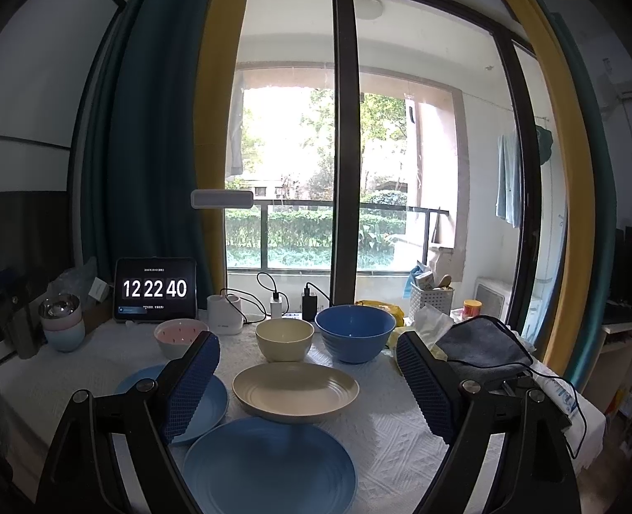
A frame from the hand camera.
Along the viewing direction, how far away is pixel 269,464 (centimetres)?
23.0 cm
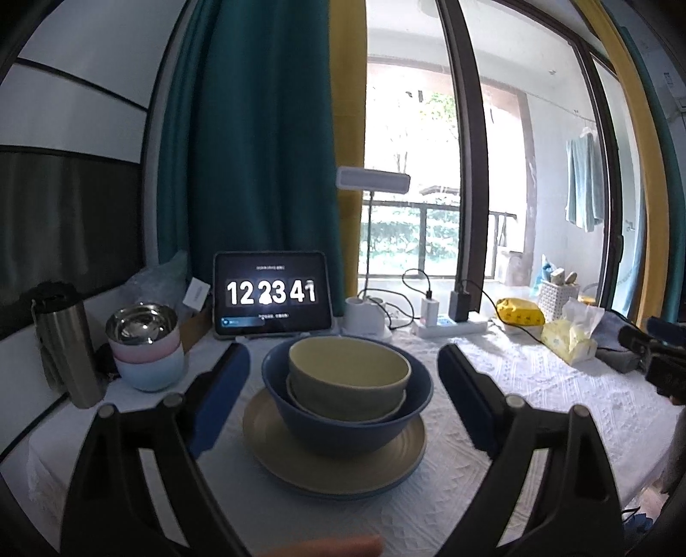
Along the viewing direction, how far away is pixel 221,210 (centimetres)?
54.3 cm
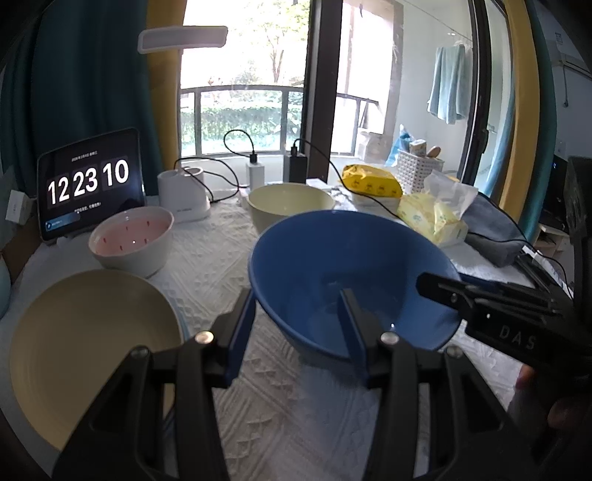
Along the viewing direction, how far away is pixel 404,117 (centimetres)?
192.4 cm
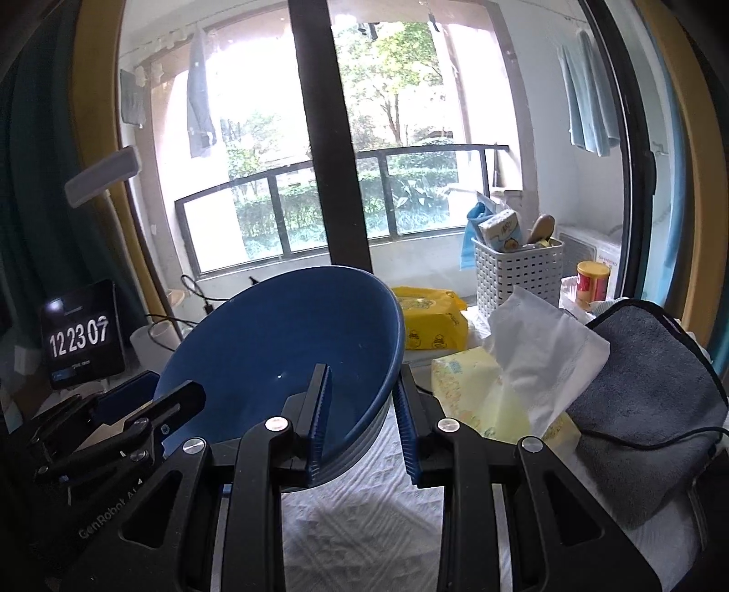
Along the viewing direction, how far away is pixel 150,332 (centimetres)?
34.8 cm
